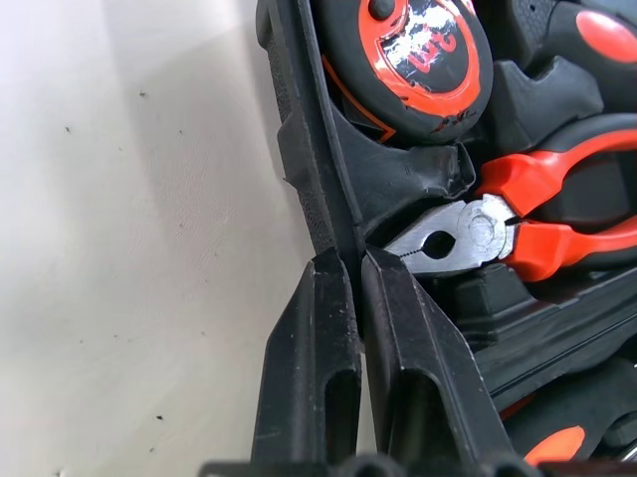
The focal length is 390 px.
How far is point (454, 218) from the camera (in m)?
0.111
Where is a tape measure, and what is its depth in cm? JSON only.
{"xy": [408, 62], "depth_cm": 10.0}
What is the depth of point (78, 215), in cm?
10.0
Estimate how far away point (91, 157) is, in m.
0.103
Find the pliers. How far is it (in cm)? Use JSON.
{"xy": [459, 236], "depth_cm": 11.0}
